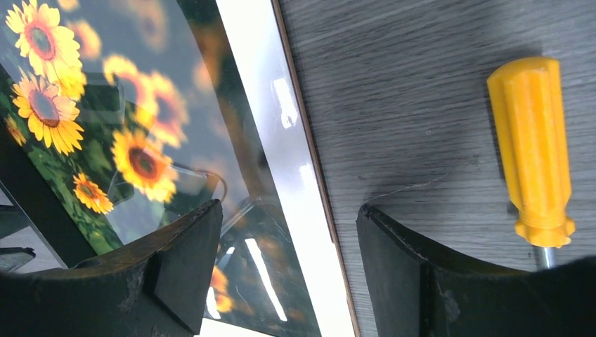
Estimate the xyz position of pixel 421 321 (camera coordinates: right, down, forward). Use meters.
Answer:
(0.032, 0.037, 0.075)

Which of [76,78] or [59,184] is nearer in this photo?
[76,78]

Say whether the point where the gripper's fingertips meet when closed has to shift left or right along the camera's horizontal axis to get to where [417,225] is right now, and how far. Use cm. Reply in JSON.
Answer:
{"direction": "right", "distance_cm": 6.1}

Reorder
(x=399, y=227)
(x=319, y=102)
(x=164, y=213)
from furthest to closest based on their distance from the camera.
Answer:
(x=164, y=213)
(x=319, y=102)
(x=399, y=227)

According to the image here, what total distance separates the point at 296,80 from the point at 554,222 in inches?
4.30

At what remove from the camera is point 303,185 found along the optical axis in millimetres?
155

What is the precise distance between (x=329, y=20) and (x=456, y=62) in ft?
0.16

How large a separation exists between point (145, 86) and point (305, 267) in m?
0.14

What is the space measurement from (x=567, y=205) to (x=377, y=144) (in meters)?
0.07

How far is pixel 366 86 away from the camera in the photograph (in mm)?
122

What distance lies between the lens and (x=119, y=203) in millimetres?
240

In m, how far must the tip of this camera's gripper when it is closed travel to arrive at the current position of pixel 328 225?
0.03

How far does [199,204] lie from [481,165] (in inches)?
6.26

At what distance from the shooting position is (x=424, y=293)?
0.07m

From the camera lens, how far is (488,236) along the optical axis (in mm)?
131

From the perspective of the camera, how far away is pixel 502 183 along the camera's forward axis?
118 millimetres

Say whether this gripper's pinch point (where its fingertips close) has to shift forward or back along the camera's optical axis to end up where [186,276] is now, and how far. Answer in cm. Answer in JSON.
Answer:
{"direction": "back", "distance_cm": 4.6}

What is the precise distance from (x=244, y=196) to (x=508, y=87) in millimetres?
133

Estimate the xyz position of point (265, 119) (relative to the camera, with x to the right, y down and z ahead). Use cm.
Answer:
(-1.4, -2.6, 14.5)

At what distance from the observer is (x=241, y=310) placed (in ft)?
0.79

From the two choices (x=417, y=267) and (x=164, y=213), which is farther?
(x=164, y=213)

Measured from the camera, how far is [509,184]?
0.11 m

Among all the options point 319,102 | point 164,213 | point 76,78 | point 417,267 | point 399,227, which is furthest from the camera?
point 164,213

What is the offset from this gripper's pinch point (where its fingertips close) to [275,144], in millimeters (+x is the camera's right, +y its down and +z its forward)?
(-6, -32, 1)

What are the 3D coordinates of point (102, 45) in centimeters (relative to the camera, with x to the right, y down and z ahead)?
(-10.6, -7.0, 16.6)

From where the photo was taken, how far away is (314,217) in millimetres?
163

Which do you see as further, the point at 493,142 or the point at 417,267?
the point at 493,142
